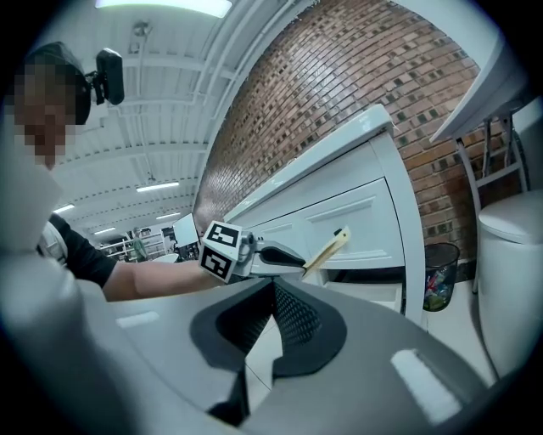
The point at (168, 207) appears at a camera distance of 342.3 cm.
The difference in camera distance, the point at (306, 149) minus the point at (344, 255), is 48.9 cm.
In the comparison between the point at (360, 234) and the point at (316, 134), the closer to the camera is the point at (360, 234).
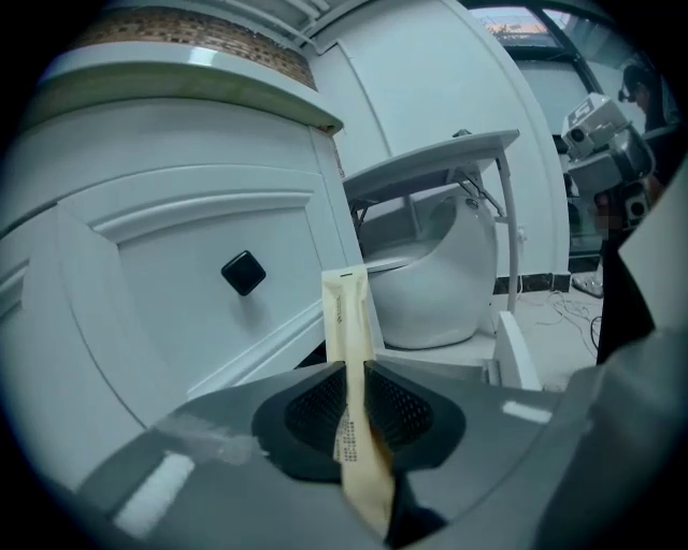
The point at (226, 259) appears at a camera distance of 11.3 cm.
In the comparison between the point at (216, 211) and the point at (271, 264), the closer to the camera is the point at (216, 211).
